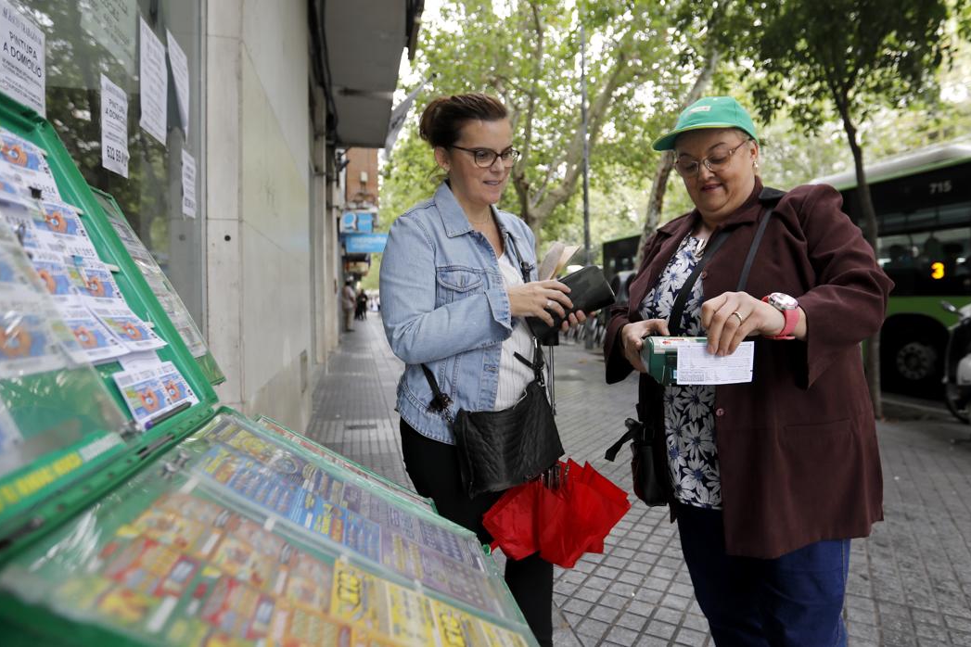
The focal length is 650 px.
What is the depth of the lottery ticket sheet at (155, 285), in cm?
141.1
